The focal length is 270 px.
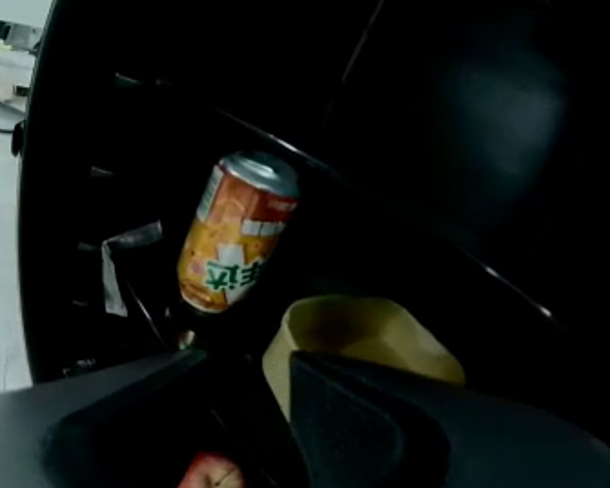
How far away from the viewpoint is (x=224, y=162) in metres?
0.160

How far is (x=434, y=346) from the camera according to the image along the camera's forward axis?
0.795 feet

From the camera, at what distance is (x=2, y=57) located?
100.8cm

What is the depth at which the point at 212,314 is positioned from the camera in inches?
7.84

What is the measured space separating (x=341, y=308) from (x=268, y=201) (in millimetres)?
116

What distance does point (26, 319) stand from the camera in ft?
0.557

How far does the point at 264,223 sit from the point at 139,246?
13.1 cm

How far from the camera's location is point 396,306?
271mm

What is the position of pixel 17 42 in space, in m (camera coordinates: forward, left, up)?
(1.162, 2.419, 1.763)

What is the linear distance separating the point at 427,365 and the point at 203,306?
196mm

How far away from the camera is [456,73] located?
257mm

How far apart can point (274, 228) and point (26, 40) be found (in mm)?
3110

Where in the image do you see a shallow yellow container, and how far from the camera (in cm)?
(363, 337), 25.7 cm

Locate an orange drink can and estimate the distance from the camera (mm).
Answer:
(239, 232), 167 mm

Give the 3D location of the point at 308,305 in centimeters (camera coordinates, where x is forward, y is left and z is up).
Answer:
(19.8, -0.3, -4.4)

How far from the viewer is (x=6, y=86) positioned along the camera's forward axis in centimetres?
109.3
